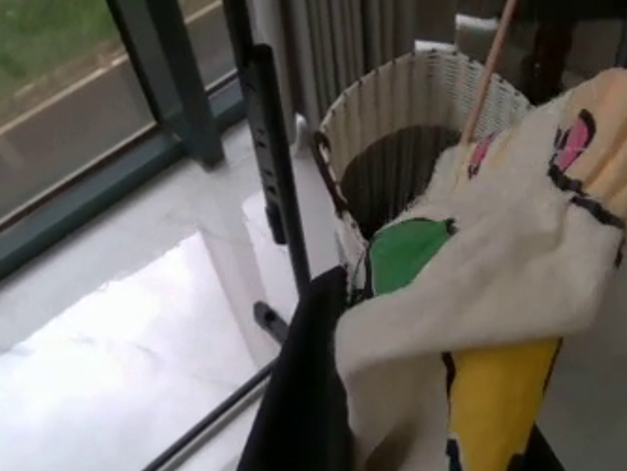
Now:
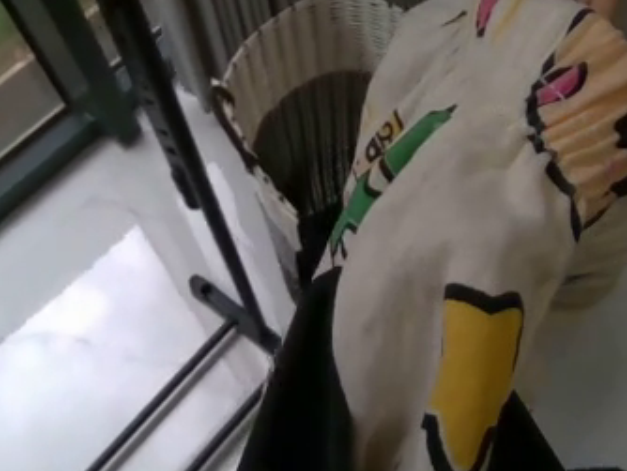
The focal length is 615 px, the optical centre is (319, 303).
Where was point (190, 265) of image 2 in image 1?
[254, 291]
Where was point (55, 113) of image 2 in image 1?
[146, 130]
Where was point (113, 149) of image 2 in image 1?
[196, 170]
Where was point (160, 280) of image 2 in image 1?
[227, 301]
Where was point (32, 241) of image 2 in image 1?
[111, 248]
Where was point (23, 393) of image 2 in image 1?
[84, 392]
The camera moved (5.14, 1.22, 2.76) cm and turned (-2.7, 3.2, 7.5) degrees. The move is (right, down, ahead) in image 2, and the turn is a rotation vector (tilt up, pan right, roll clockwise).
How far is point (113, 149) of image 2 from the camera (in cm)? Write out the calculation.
Same point in image 1: (196, 170)
Lens distortion: small
With the camera's turn undone = (196, 170) rotated by (2.7, -3.2, -7.5) degrees = (140, 157)
Shift in x = 140 - 113 = 27 px
Pixels from centre = 140 - 319 = -179 px
Depth = (focal length * move right - pixels from centre * move ahead) / shift = (615 * 5.14 - (-179) * 2.76) / 27 = (3161.1 - (-494.04)) / 27 = 3655.14 / 27 = 135.4 cm
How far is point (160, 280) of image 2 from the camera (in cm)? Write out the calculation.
Same point in image 1: (227, 301)
Lens distortion: small
With the camera's turn undone = (227, 301) rotated by (2.7, -3.2, -7.5) degrees = (190, 286)
Shift in x = 190 - 160 = 30 px
Pixels from centre = 190 - 319 = -129 px
Depth = (focal length * move right - pixels from centre * move ahead) / shift = (615 * 5.14 - (-129) * 2.76) / 30 = (3161.1 - (-356.04)) / 30 = 3517.14 / 30 = 117.2 cm
